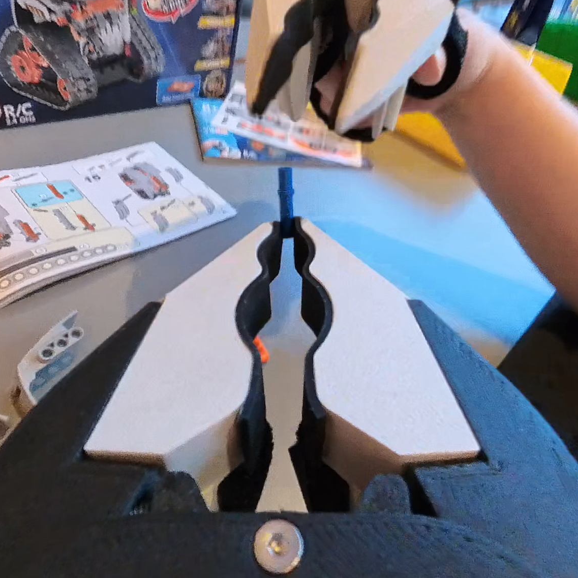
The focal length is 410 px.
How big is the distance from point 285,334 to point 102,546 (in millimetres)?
219

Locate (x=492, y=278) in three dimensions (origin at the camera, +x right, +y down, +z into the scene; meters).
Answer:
(0.178, -0.011, 0.357)

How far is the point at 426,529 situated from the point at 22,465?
0.060 metres

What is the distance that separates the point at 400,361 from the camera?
8.1 centimetres

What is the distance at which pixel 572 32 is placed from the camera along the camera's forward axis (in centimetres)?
67.1

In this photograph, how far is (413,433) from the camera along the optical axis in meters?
0.069

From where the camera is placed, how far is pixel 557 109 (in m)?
0.248

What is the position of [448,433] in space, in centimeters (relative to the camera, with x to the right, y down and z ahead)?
(2.6, 2.3, 6.9)

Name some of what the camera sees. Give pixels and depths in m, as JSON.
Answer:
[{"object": "grey table", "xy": [119, 121], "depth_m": 0.402}, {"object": "small blue pin", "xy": [284, 195], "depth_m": 0.134}, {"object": "open instruction booklet", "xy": [3, 237], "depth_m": 0.264}]

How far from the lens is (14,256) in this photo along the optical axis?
255 millimetres

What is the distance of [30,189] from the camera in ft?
0.989

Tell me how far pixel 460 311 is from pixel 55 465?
30.7 centimetres

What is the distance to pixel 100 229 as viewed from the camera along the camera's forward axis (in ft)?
0.962

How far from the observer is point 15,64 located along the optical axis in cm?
32.5
